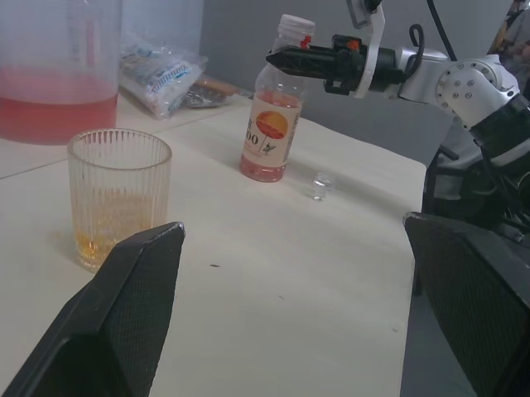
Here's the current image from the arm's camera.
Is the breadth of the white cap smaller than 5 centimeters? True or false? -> true
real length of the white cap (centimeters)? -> 4.0 centimeters
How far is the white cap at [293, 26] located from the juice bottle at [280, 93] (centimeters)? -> 7.2 centimeters
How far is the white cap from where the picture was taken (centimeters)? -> 36.0 centimeters
